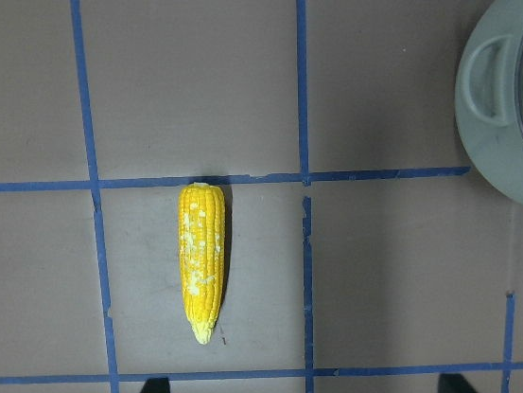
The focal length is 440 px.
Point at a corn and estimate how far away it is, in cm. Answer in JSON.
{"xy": [200, 201], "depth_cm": 45.1}
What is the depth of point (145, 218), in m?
0.502
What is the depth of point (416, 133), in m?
0.483
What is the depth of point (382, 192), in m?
0.495
